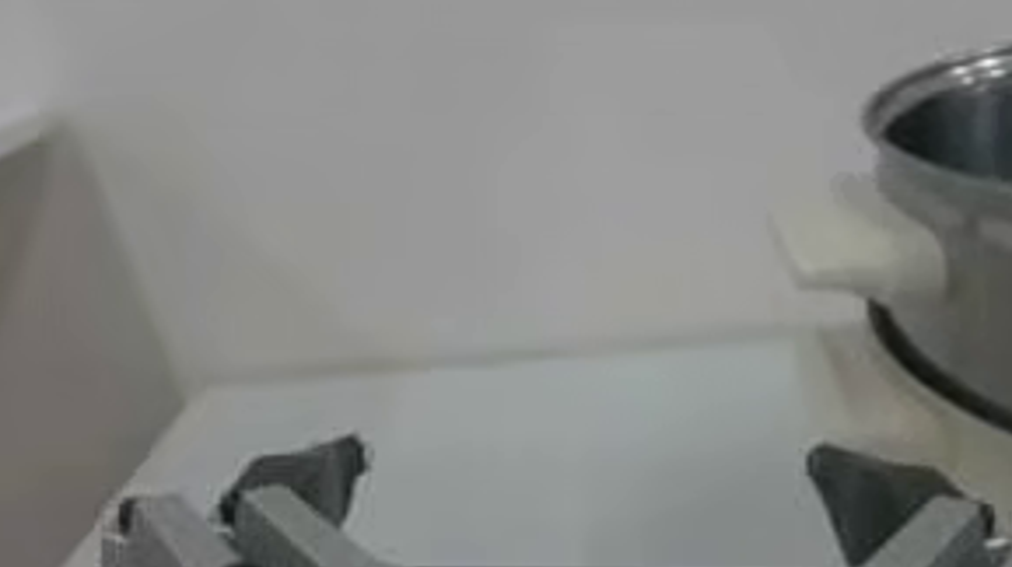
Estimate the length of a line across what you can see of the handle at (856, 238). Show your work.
Real size ≈ 5.3 cm
Endpoints: (775, 238), (936, 238)
Size in pixels = 936 − 775 = 161 px
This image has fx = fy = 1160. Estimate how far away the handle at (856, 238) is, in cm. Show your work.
Distance = focal length × real size / size in pixels = 1160 × 5.3 / 161 = 38.2 cm
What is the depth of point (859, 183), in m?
0.424
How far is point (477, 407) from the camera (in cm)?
71.4
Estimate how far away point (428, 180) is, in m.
0.764
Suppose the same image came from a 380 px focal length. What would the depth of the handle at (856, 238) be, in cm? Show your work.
Distance = focal length × real size / size in pixels = 380 × 5.3 / 161 = 12.5 cm
